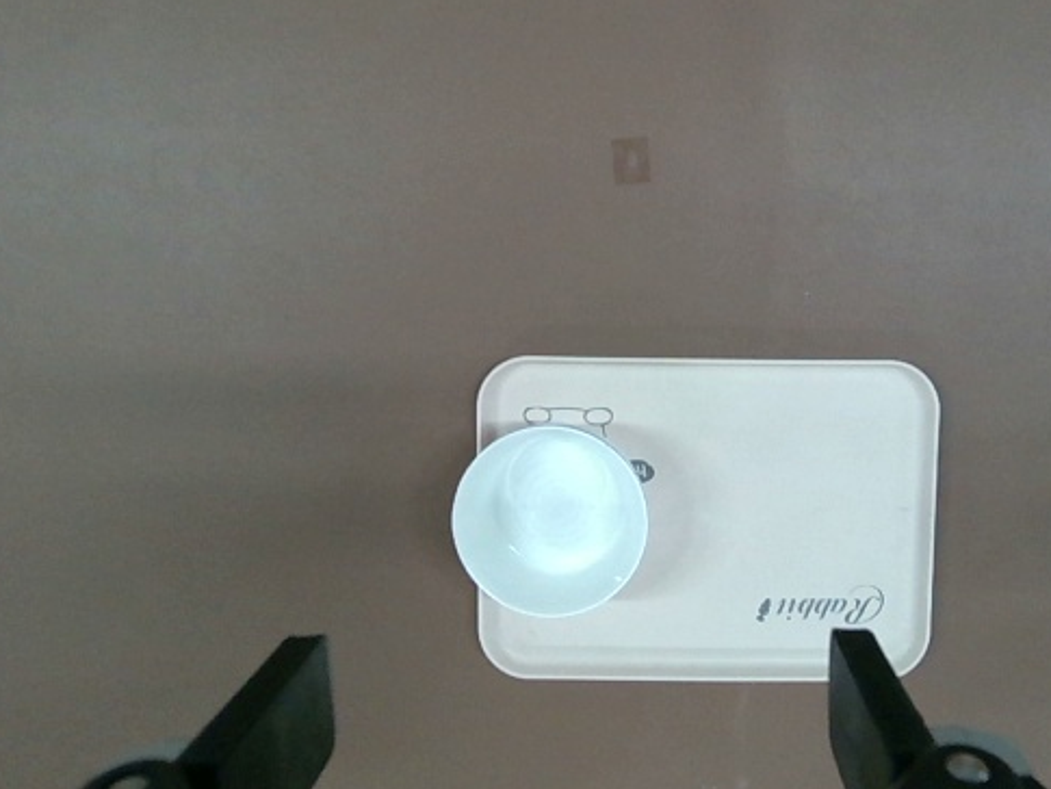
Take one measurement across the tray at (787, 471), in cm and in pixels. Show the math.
Real size ≈ 22.0 cm
Edges: (705, 680), (709, 359)
Apparent size = √((709 − 705)² + (680 − 359)²) = 321 px
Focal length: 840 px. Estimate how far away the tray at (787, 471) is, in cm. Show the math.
Distance = focal length × real size ÷ apparent size = 840 × 22.0 ÷ 321 = 57.6 cm
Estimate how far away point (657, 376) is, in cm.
55.9
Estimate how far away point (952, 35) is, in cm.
54.4
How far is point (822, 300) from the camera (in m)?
0.557
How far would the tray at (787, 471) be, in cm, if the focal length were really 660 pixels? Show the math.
Distance = focal length × real size ÷ apparent size = 660 × 22.0 ÷ 321 = 45.2 cm
